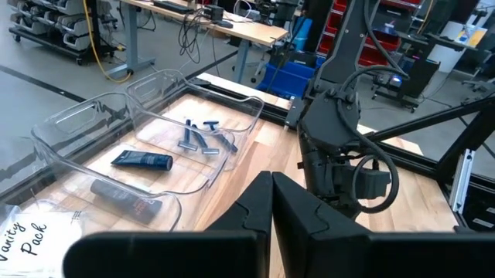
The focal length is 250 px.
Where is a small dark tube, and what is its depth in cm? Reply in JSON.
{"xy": [148, 161], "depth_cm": 44.4}
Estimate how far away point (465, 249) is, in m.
0.034
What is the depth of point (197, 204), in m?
0.422
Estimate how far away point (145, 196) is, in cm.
30.9
